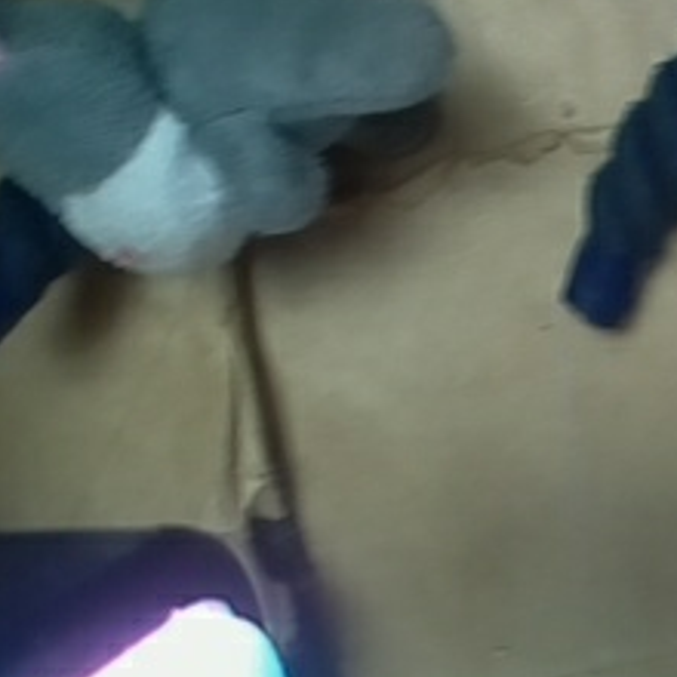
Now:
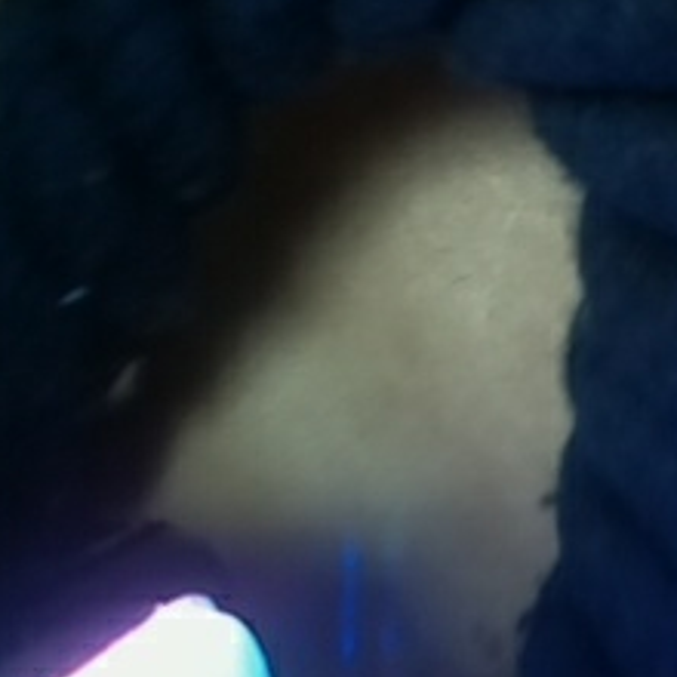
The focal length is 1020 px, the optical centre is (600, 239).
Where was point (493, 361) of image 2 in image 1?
out of view
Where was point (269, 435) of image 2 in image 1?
out of view
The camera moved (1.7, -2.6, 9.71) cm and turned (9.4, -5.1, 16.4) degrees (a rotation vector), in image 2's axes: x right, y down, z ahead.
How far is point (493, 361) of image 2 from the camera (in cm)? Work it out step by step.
Match in image 1: out of view, so can't triangulate
Depth ≈ 8.3 cm
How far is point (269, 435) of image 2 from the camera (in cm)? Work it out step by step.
Match in image 1: out of view, so can't triangulate
Depth ≈ 8.6 cm
